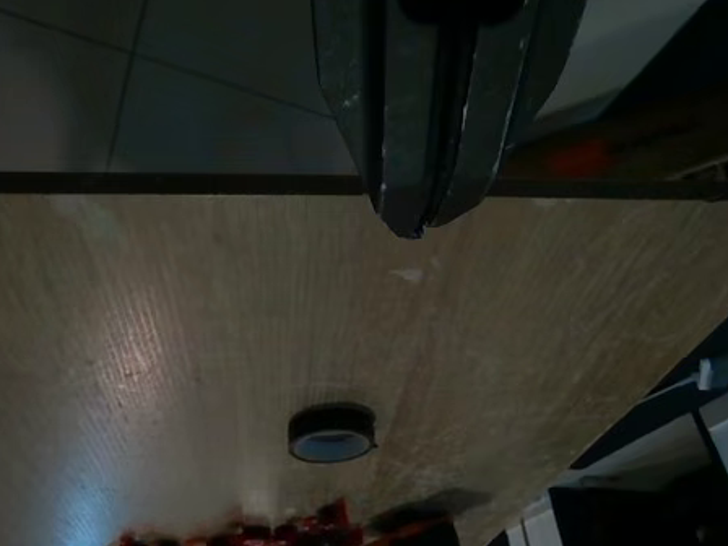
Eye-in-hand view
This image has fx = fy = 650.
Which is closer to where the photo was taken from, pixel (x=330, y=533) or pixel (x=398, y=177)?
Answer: Pixel (x=398, y=177)
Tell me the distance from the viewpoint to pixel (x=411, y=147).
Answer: Around 3.2 inches
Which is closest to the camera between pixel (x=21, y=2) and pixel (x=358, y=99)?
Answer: Pixel (x=358, y=99)
